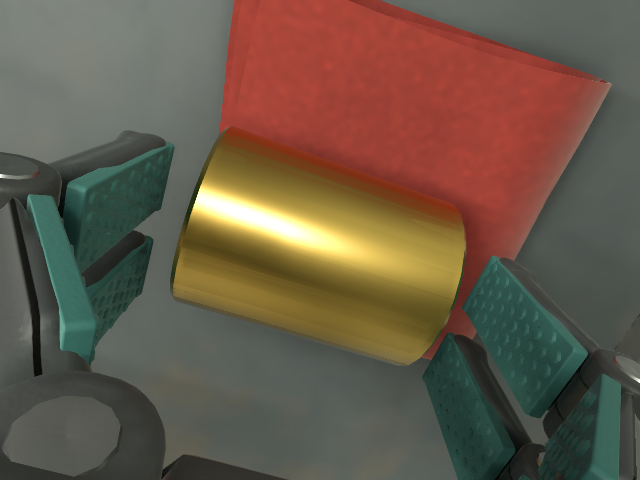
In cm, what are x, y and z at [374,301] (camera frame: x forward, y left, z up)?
(12.1, -1.5, -1.7)

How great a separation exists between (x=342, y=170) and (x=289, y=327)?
2.01 inches

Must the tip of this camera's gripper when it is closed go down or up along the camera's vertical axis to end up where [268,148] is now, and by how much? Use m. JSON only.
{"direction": "up", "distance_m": 0.040}

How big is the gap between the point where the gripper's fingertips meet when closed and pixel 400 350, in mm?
34

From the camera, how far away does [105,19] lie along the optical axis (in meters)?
0.149

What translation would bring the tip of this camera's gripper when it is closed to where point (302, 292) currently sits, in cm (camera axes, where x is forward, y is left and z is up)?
(-0.8, 0.3, -0.2)

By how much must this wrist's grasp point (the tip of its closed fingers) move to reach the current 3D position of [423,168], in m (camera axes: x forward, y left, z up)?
(0.036, -0.042, 0.040)

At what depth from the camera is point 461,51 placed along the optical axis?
0.476 ft

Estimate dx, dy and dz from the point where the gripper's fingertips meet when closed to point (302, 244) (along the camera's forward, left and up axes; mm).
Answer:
(-12, 2, 12)

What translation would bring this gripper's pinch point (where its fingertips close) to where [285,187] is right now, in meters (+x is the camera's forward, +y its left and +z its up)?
(-0.010, 0.007, 0.028)

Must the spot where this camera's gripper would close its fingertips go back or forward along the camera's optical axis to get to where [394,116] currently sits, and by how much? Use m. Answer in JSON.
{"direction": "forward", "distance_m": 0.027}

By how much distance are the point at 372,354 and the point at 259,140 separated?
0.076m

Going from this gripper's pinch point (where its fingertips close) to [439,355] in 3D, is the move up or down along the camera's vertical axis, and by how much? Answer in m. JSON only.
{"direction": "down", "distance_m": 0.025}

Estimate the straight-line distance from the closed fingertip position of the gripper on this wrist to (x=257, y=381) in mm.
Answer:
104

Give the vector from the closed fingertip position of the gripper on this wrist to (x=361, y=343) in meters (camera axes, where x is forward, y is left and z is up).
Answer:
(0.003, -0.015, -0.019)

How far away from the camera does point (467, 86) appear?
14.9 cm

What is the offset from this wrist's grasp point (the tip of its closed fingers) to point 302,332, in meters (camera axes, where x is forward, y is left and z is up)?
(0.004, 0.003, -0.016)

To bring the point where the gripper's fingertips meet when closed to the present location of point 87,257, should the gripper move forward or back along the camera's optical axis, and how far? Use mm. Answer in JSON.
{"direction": "back", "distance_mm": 43}

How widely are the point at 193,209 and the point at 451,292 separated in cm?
7.5

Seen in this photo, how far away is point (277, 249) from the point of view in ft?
0.381
